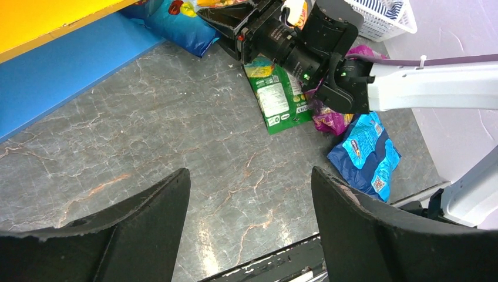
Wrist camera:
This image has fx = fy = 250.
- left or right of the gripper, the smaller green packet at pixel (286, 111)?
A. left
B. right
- B. right
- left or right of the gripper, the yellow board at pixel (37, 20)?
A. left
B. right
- A. left
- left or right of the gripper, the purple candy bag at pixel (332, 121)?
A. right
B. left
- A. right
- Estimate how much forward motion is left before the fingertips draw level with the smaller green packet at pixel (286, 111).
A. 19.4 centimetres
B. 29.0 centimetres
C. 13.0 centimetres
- B. 29.0 centimetres
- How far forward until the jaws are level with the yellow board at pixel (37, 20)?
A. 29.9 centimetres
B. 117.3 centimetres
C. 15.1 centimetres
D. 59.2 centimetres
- C. 15.1 centimetres
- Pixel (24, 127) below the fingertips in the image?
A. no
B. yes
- A. no
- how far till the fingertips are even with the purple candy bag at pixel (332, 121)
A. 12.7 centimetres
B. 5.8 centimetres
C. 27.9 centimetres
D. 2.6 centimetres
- C. 27.9 centimetres
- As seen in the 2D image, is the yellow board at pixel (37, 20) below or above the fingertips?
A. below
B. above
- B. above
